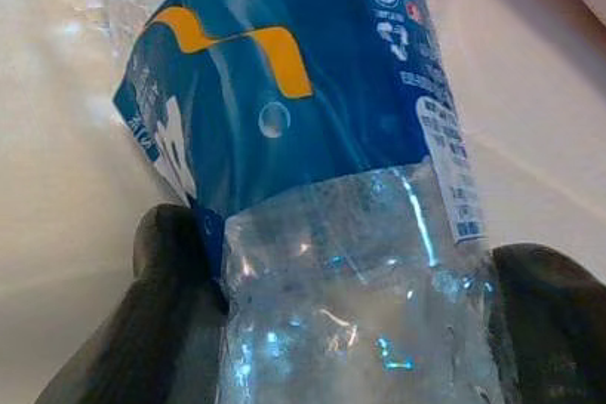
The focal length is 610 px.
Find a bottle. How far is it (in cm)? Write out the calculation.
Location: (285, 93)
Endpoints: (200, 227), (466, 164)
Size in the image = sqrt((466 - 200)**2 + (227 - 164)**2) = 273 px
Real size ~ 4.1 cm
Depth = focal length * real size / size in the image = 610 * 4.1 / 273 = 9.2 cm
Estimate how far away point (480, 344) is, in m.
0.085
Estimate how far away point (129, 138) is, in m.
0.123
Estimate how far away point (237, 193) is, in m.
0.086
